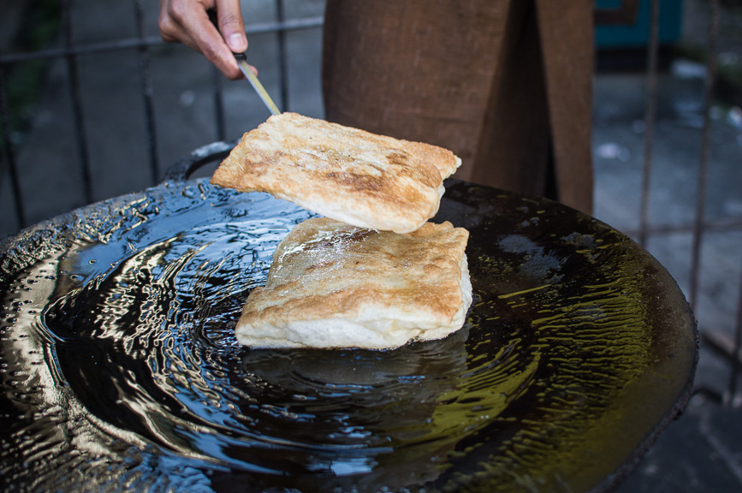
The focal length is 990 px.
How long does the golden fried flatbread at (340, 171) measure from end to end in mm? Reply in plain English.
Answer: It comes to about 165 mm.
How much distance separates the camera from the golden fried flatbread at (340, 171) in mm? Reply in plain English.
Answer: Its depth is about 756 mm.
